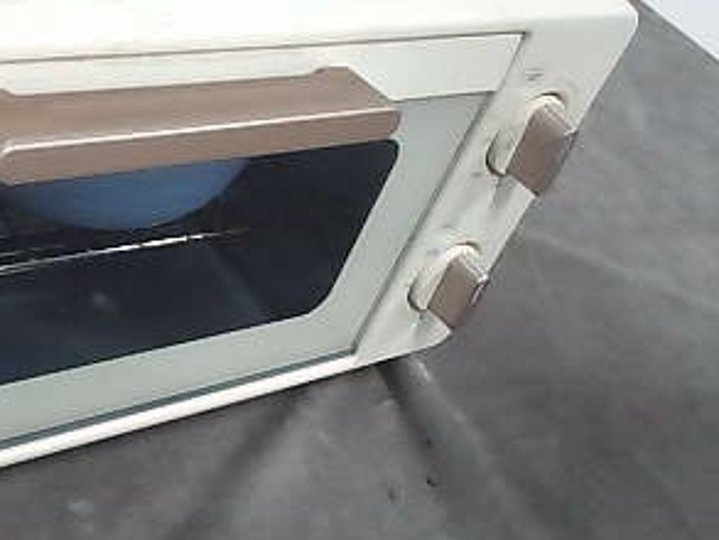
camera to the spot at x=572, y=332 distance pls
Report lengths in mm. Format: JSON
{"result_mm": 646}

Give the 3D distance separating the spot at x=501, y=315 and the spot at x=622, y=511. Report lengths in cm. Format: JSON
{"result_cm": 13.5}

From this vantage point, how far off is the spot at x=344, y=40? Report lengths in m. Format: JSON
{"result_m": 0.345}

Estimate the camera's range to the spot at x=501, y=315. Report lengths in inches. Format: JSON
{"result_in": 24.9}

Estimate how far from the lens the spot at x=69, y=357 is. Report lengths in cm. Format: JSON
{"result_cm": 39.1}

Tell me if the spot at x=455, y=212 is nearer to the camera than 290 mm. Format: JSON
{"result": false}

